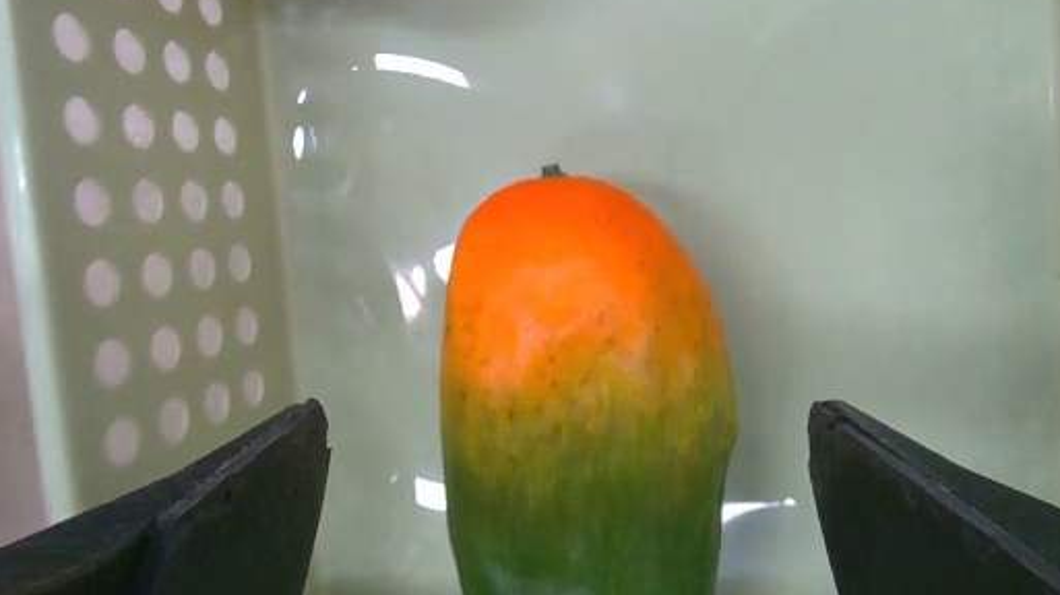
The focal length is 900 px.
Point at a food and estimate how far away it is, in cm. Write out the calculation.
Pixel: (589, 403)
Endpoints: (443, 450), (730, 450)
Apparent size = 730 - 443 = 287 px
True size ~ 5.7 cm
Depth = focal length * true size / apparent size = 900 * 5.7 / 287 = 17.9 cm
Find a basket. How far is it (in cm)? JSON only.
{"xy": [965, 83], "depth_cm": 20.7}
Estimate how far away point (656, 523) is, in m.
0.171
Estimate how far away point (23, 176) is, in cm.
14.9
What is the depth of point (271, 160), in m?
0.226
